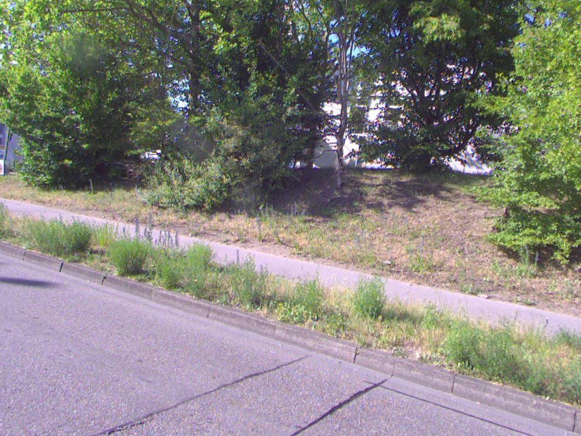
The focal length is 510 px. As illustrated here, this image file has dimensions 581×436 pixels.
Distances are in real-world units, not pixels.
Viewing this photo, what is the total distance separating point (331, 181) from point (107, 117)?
24.6 ft

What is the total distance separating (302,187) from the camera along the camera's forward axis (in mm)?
14890

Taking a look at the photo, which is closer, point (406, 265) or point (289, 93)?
point (406, 265)

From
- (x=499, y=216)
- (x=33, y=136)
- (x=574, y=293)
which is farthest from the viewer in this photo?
(x=33, y=136)

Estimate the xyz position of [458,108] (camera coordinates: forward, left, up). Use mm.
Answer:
(13743, -4584, 2868)

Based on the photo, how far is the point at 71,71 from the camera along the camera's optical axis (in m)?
16.5

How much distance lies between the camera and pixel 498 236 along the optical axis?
406 inches

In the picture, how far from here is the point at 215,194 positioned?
13.9m

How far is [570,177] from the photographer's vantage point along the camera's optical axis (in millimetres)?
9423

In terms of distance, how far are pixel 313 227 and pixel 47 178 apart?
1024cm

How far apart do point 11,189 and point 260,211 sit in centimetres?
984

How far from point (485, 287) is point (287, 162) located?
7.94 meters

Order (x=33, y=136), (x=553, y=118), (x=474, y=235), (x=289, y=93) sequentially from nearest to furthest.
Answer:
(x=553, y=118)
(x=474, y=235)
(x=289, y=93)
(x=33, y=136)

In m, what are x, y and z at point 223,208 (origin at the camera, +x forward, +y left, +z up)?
(14.12, 1.84, 0.25)

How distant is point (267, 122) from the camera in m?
16.1

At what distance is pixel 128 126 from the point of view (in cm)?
1814

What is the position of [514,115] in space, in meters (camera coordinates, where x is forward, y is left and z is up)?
(11.17, -5.00, 2.20)

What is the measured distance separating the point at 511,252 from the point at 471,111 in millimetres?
4852

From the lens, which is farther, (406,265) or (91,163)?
(91,163)

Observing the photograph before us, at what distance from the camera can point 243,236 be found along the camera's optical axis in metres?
12.0

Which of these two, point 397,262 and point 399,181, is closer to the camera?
point 397,262

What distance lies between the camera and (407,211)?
1264cm

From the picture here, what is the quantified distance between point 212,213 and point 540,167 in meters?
8.13
